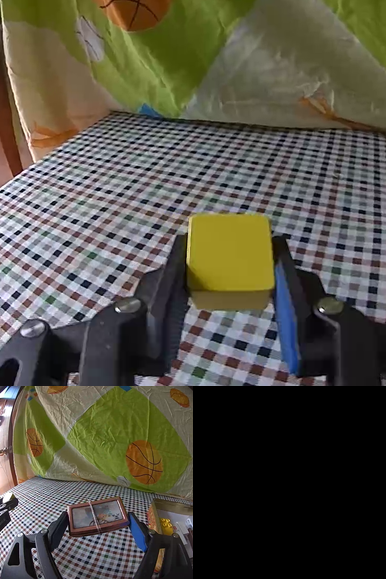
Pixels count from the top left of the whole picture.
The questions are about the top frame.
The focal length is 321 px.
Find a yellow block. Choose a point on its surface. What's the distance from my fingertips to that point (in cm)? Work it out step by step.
Where the fingertips would meet: at (228, 247), depth ≈ 13.1 cm
Yellow block: at (228, 259), depth ≈ 10.1 cm
Forward = object depth - fingertip depth = 10.1 - 13.1 = -3.0 cm
Right of the fingertips ≈ 0.0 cm
Down from the fingertips ≈ -0.4 cm
Distance = √(forward² + right² + down²) = √((-3.0)² + 0.0² + (-0.4)²) = 3.0 cm
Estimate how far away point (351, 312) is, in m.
0.073
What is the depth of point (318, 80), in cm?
35.2
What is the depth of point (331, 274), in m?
0.201
